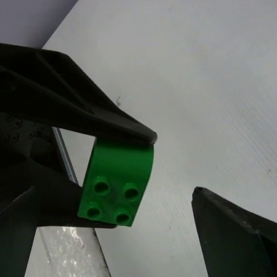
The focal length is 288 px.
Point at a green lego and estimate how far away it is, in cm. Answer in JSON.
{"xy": [117, 179], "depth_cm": 14.5}
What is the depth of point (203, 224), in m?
0.13
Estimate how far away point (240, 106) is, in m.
0.34
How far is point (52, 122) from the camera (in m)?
0.13
